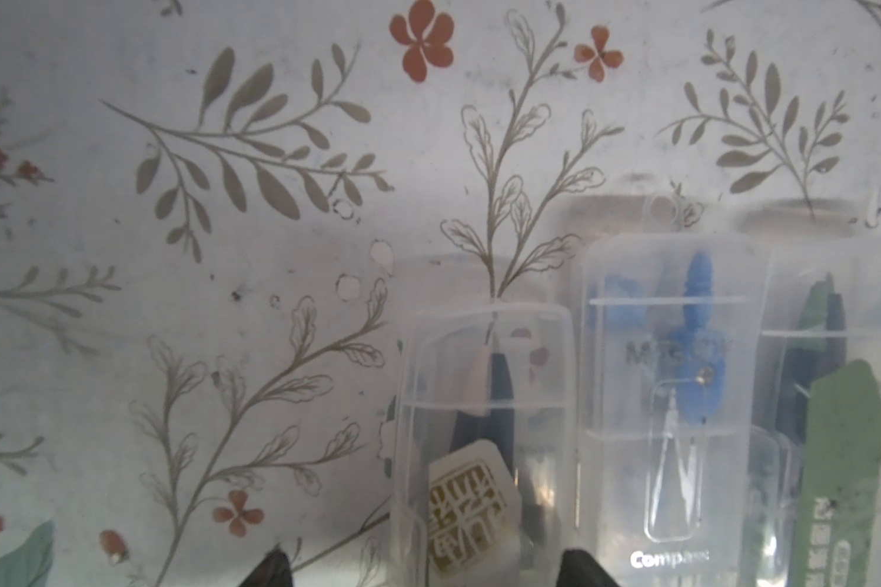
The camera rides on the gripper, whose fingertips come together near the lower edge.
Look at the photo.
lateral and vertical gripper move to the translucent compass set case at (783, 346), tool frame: 3.6 in right and 1.6 in up
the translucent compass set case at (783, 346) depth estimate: 4.1 in
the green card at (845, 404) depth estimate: 3.9 in
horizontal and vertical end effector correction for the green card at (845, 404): 4.1 in right and 1.2 in up
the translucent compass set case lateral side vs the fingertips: right
